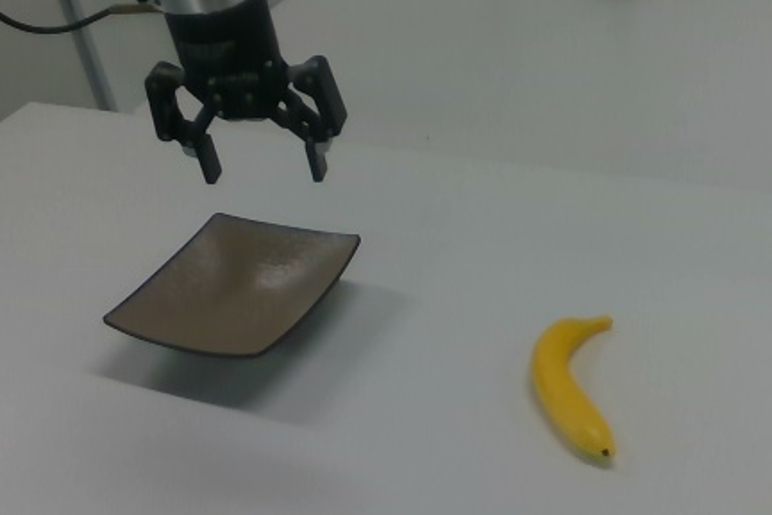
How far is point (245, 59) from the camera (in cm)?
79.7
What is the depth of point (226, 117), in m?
0.85
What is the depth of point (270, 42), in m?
0.81
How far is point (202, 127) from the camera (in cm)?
85.5
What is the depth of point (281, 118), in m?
0.84
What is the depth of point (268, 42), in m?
0.81
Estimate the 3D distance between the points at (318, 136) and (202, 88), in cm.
9.6
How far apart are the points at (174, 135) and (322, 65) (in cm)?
14.0
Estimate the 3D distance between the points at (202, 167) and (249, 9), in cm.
16.2
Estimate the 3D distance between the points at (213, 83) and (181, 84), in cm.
3.1
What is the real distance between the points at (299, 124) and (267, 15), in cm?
8.9
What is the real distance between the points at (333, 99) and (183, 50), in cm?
12.0
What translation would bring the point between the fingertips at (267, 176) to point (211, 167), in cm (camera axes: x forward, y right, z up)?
-0.2, -4.5, 0.7
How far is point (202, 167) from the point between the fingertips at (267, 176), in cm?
5.2
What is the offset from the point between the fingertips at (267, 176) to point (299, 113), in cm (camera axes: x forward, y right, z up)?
-3.4, 3.2, 4.9
